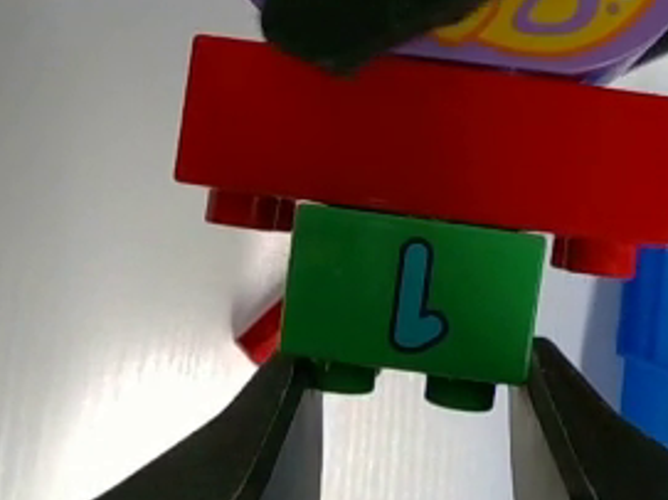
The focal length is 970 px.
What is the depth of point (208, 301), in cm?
30.7
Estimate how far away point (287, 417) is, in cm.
10.9
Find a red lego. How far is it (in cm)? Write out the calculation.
Position in the image: (570, 161)
Opposite edges: (423, 215), (444, 64)
Apparent size = √((444 - 423)² + (215 - 64)²) = 152 px
Physical size ≈ 1.9 cm
Depth = focal length × physical size / apparent size = 970 × 1.9 / 152 = 12.1 cm
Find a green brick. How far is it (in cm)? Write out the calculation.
Position in the image: (388, 291)
Opposite edges: (286, 278), (533, 313)
Apparent size = √((533 - 286)² + (313 - 278)²) = 249 px
Physical size ≈ 3.1 cm
Depth = focal length × physical size / apparent size = 970 × 3.1 / 249 = 12.1 cm
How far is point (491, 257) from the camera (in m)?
0.120
